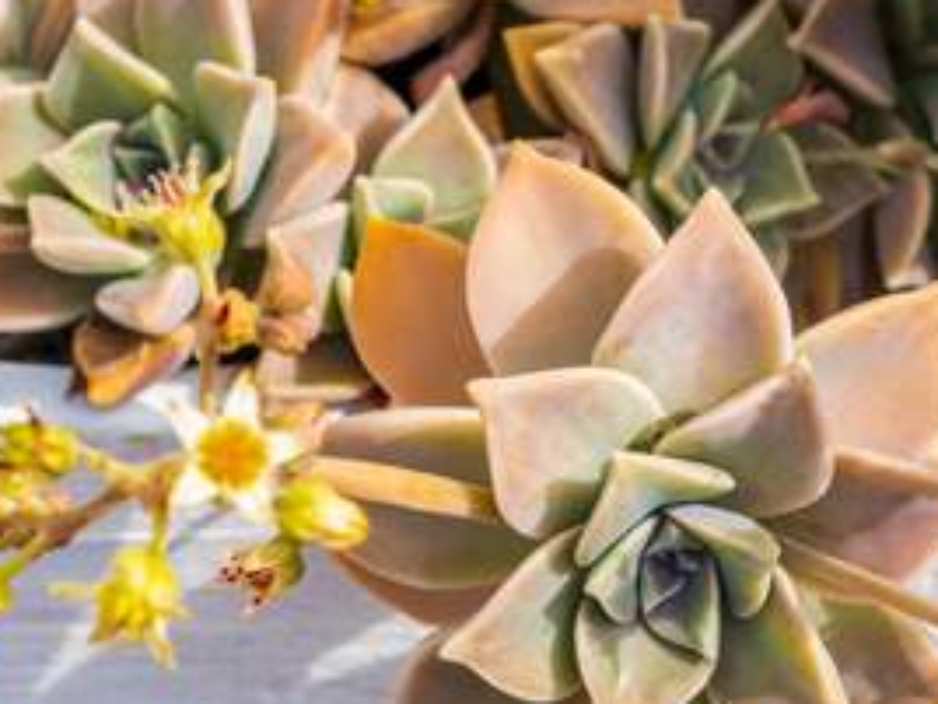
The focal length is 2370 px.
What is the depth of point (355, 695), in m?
0.440
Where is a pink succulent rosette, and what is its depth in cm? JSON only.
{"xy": [649, 495], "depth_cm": 33.5}
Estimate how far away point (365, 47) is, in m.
0.443
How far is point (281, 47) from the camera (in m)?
0.426
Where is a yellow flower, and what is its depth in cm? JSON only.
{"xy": [232, 453], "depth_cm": 29.4}
